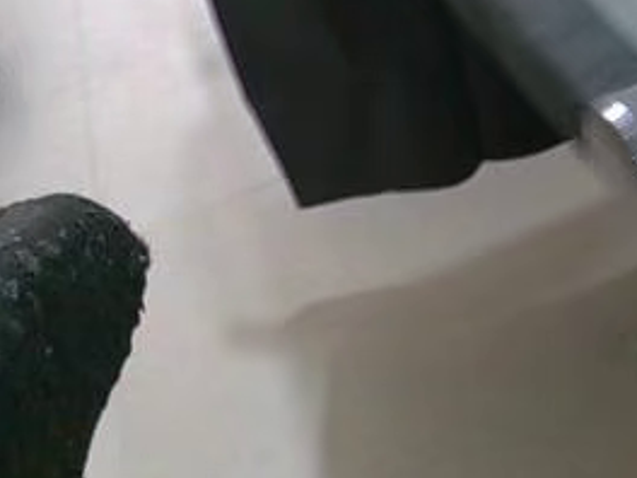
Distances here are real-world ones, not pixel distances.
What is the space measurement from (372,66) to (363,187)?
0.490 feet

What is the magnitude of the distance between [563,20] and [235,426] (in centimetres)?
84.0

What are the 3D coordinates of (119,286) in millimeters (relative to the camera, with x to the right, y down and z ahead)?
(-20, 5, 101)

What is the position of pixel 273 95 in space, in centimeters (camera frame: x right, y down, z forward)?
(-3.8, -12.6, 85.3)

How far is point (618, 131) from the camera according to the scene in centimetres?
19.1

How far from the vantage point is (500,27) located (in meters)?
0.23

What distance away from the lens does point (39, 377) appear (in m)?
0.08

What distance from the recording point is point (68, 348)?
0.281ft

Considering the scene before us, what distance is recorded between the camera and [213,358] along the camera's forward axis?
1095mm

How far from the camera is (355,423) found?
0.96 metres

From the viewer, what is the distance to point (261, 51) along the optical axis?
81.7cm

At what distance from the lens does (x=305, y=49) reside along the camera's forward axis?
80.6 cm

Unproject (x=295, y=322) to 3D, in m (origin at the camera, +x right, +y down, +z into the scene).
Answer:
(-0.023, 0.089, 1.091)

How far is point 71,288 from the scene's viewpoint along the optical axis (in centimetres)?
8.8

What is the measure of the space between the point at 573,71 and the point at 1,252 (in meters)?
0.15
